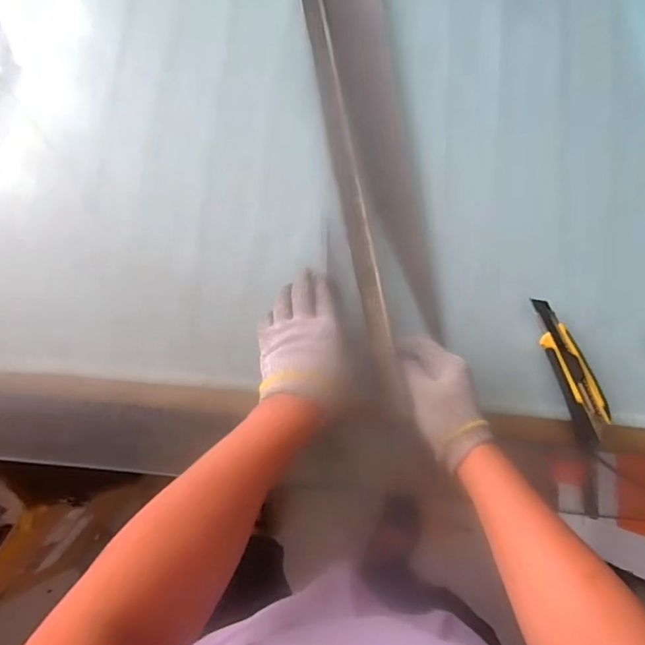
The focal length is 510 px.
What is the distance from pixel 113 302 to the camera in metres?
0.580

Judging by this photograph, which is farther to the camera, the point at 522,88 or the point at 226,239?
the point at 522,88

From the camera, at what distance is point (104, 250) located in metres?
0.591

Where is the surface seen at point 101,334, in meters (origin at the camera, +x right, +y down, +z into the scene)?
(-0.247, 0.014, 0.574)

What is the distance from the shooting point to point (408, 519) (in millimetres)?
1184

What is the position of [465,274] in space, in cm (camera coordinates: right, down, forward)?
(16.6, -5.6, 59.7)

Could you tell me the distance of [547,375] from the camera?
55.7cm

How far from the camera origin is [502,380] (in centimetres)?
56.0

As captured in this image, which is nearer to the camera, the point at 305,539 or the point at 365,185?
the point at 365,185

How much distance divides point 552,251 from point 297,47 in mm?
413

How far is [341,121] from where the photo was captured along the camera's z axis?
1.995 ft

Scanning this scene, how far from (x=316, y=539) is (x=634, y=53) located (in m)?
1.115

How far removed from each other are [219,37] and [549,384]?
593 mm

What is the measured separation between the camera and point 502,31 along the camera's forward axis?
67.9cm

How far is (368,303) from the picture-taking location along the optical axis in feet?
1.843

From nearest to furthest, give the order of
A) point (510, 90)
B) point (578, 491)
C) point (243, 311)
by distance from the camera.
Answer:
point (243, 311) → point (510, 90) → point (578, 491)

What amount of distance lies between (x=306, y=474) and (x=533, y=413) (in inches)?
30.96

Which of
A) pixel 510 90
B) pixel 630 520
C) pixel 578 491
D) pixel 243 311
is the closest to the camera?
pixel 243 311

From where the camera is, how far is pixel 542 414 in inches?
21.68

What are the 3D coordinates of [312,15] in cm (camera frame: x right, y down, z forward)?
(-1.2, -39.9, 66.7)

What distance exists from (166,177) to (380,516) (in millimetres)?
930

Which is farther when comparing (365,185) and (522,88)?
(522,88)

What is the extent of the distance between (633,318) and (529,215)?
16.6 cm
